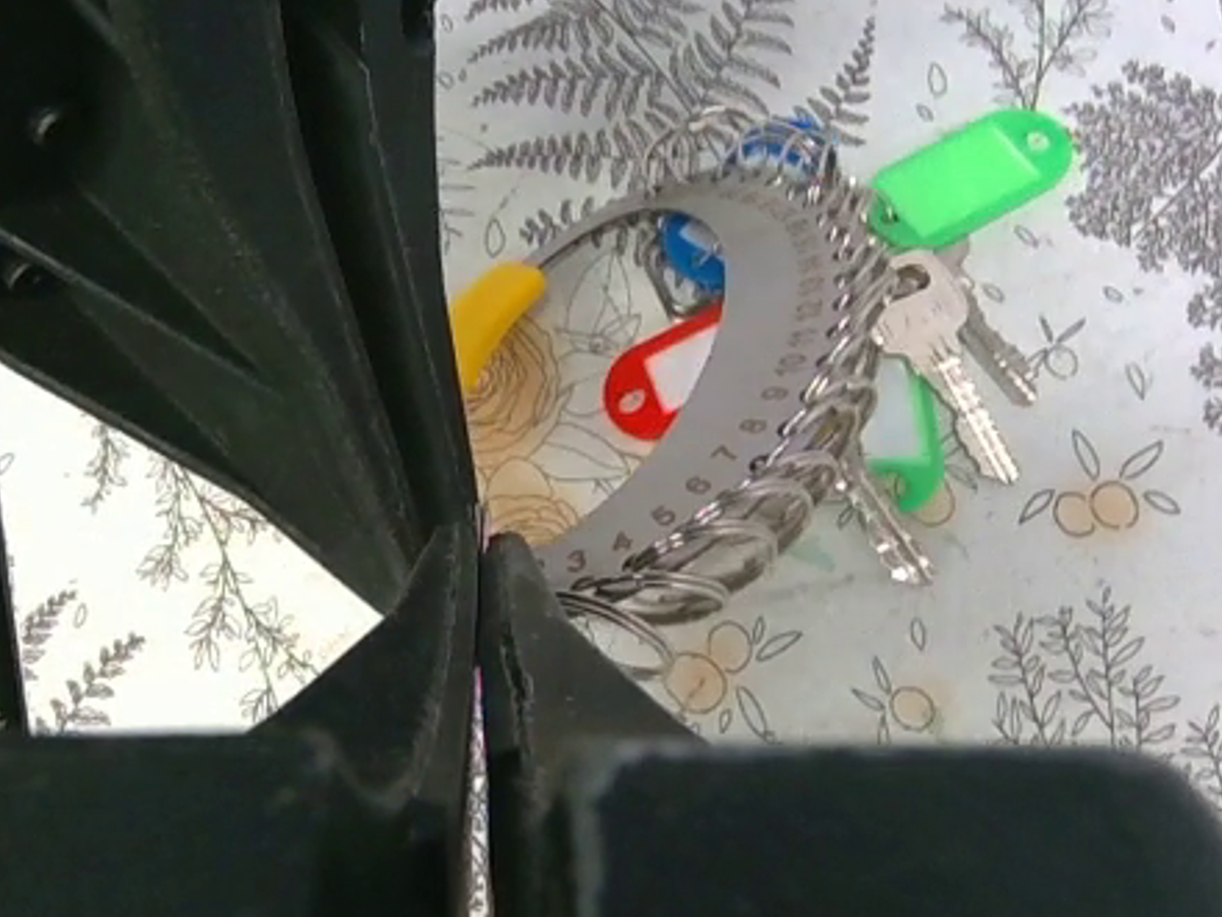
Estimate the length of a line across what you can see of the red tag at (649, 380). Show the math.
Physical size ≈ 2.7 cm
Endpoints: (624, 432), (679, 323)
Size in the image = √((679 − 624)² + (432 − 323)²) = 122 px
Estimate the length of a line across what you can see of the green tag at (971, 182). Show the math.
Physical size ≈ 2.0 cm
Endpoints: (948, 138), (992, 221)
Size in the image = √((992 − 948)² + (221 − 138)²) = 94 px
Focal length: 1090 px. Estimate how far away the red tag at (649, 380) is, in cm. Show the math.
Distance from the camera = focal length × physical size / size in the image = 1090 × 2.7 / 122 = 24.1 cm
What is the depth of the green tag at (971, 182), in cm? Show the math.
Distance from the camera = focal length × physical size / size in the image = 1090 × 2.0 / 94 = 23.2 cm
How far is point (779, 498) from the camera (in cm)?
16.1
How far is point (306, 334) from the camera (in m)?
0.137
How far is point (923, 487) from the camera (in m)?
0.220
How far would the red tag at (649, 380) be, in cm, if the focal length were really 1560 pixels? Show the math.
Distance from the camera = focal length × physical size / size in the image = 1560 × 2.7 / 122 = 34.5 cm
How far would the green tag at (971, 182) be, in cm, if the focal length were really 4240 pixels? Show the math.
Distance from the camera = focal length × physical size / size in the image = 4240 × 2.0 / 94 = 90.2 cm
